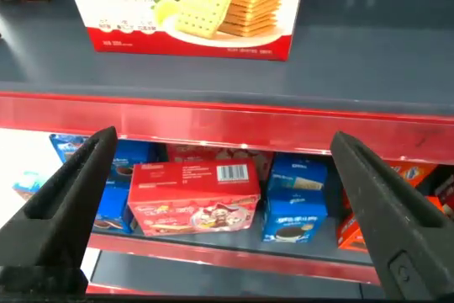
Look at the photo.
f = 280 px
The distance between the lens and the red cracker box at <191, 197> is four hundred eighty millimetres.
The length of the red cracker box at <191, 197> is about two hundred thirty millimetres.
